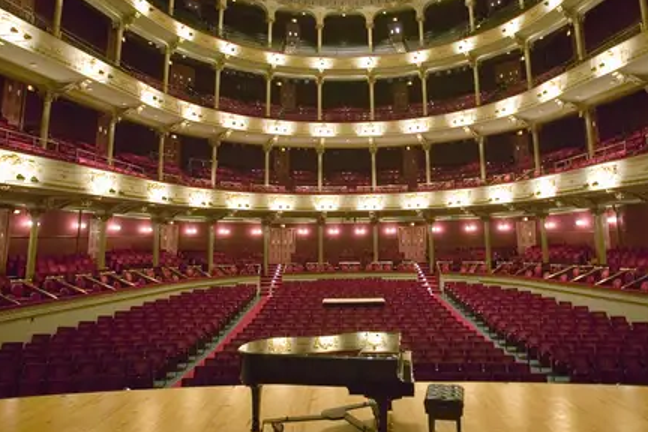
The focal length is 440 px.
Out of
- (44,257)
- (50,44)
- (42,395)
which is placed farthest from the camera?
(44,257)

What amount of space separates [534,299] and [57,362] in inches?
461

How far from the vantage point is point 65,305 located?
11.5m

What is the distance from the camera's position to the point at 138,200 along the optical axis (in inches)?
615

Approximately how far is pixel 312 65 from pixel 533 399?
19003mm

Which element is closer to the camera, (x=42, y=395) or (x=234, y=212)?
(x=42, y=395)

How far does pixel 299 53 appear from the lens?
878 inches

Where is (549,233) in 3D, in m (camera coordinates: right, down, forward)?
(10.52, 0.73, 20.23)

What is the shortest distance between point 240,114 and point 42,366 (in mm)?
14782

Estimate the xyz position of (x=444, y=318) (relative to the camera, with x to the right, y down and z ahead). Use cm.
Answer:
(292, 242, 1074)

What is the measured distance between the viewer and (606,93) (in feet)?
47.4

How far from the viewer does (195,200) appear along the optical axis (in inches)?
714

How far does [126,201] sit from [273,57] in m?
10.1

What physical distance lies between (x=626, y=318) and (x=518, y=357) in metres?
4.06

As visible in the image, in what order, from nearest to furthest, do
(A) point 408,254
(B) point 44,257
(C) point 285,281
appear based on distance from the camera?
(B) point 44,257 < (C) point 285,281 < (A) point 408,254

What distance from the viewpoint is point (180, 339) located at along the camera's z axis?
9.49m

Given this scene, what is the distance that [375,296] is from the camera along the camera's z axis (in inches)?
581

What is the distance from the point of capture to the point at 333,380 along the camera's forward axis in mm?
4263

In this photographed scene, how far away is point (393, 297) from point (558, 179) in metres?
7.27

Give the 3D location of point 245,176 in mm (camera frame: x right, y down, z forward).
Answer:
(-4311, -2285, 24183)

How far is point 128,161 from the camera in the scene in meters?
18.9

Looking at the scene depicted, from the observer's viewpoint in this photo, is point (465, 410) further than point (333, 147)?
No

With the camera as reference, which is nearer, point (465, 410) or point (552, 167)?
point (465, 410)
